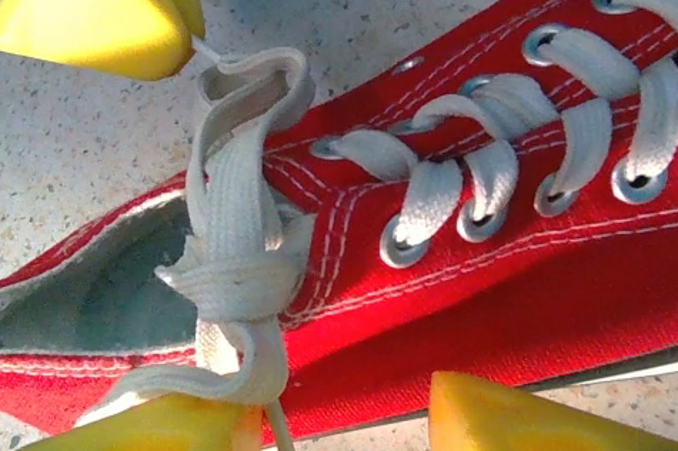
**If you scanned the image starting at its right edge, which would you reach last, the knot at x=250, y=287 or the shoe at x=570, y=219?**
the knot

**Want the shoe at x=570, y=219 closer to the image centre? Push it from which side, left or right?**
right

